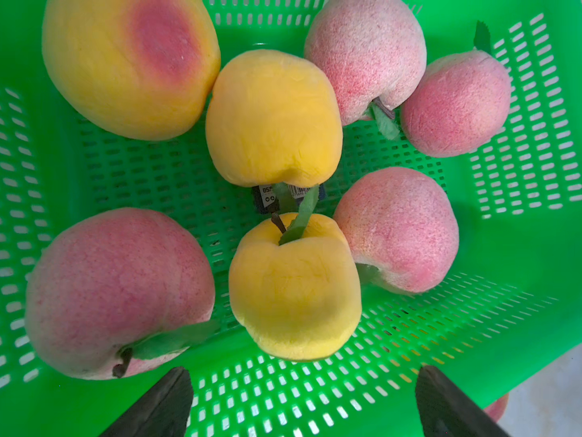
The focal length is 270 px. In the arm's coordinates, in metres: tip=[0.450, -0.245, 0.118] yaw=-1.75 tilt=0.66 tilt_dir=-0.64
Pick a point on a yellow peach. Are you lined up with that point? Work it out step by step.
Yellow peach: pixel (294, 287)
Where the gripper would land, going straight down: (280, 358)
Error right in the image ≈ 0.003 m
Error up in the image ≈ 0.031 m
Image right, in the arm's axes = (cos(yaw), sin(yaw)) = (cos(-1.75), sin(-1.75)) = (-0.178, -0.984)
Image up, in the arm's axes = (-sin(yaw), cos(yaw)) = (0.984, -0.178)
Move = error right × image right + error up × image up = 0.003 × (-0.178, -0.984) + 0.031 × (0.984, -0.178) = (0.030, -0.008) m
New position = tip + move = (0.450, -0.245) + (0.030, -0.008) = (0.480, -0.253) m
Length of the move = √(0.030² + (-0.008)²) = 0.031 m
Lined up (within 0.02 m)? 0.031 ≥ 0.02, so no
